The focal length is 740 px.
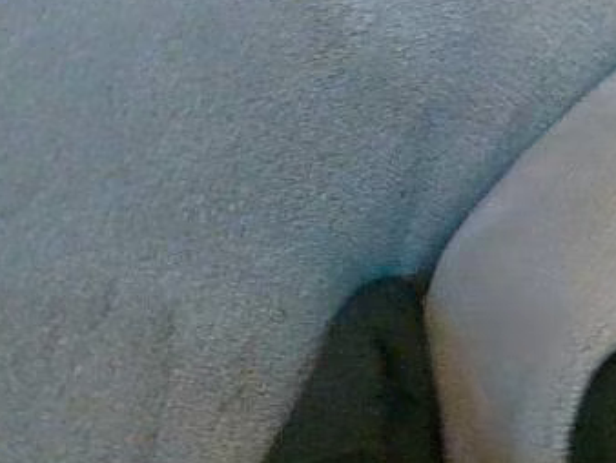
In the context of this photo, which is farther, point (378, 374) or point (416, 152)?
point (416, 152)

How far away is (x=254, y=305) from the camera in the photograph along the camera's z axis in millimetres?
88

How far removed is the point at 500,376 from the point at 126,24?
62mm

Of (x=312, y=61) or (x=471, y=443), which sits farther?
(x=312, y=61)

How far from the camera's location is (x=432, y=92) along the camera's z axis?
9.6cm

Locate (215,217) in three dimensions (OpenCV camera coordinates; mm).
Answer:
(-11, -2, 90)

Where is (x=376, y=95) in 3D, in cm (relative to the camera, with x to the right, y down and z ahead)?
(0.9, -1.7, 9.6)

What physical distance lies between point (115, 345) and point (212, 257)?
14 mm

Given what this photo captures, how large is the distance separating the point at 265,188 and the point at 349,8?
0.026 m

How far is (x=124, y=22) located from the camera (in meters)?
0.095

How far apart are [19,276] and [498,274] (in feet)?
0.171

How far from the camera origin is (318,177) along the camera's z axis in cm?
9.3

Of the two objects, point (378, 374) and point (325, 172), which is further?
point (325, 172)

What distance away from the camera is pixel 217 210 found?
90 mm

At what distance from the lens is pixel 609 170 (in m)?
0.085

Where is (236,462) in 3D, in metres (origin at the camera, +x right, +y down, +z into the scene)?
(-0.008, 0.025, 0.079)

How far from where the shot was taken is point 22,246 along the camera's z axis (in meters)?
0.086

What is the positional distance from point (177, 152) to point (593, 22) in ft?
0.190

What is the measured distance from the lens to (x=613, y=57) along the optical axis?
9.7cm

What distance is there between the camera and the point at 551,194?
85mm
